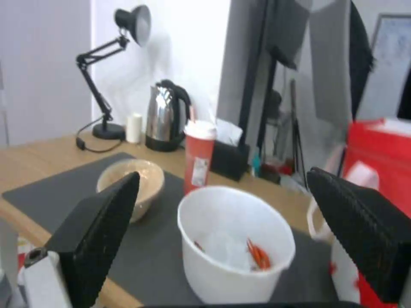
The estimated distance from the wide white bowl at 236,243 to the red lidded cup at 199,158 is 19 cm.
Point 210,92 and point 183,147 sit about 25 cm from each other.
From where the picture was taken, the red lidded cup at 199,158 is about 55 cm away.
